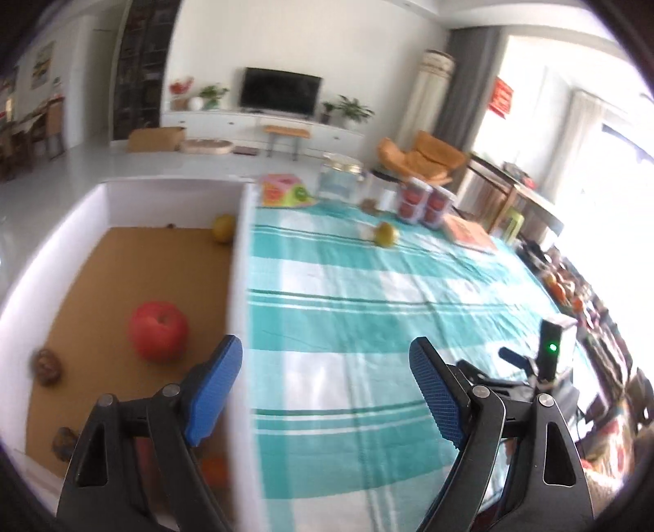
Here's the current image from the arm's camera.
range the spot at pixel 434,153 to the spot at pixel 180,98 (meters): 2.85
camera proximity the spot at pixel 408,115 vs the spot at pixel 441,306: spot at pixel 441,306
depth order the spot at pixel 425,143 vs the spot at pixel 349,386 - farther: spot at pixel 425,143
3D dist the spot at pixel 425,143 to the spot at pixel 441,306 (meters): 2.42
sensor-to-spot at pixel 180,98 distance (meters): 2.03
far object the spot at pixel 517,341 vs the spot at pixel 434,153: spot at pixel 434,153
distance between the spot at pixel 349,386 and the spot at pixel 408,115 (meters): 3.01
